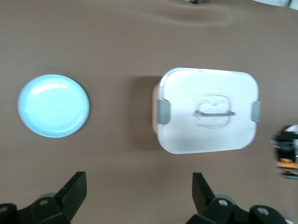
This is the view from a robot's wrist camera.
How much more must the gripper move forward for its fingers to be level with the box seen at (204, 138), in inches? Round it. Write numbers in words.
fourteen inches

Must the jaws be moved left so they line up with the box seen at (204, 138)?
no

